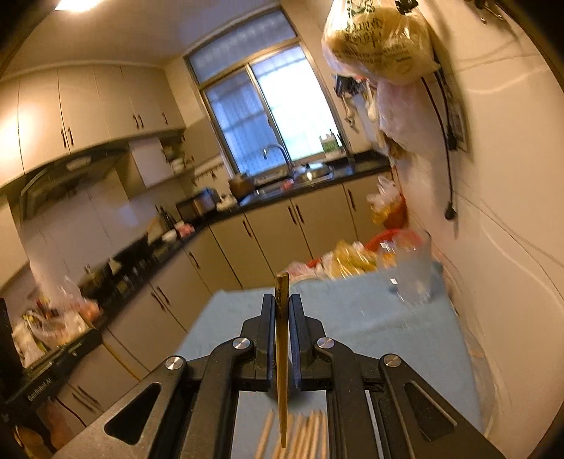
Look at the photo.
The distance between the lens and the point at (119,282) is 1181 mm.
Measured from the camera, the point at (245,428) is 285 mm away.
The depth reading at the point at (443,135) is 360 mm.
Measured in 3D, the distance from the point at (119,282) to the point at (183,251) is 528 mm.
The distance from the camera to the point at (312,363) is 72 mm.
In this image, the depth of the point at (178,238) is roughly 1550 mm.
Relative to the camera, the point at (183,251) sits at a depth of 1409 mm.
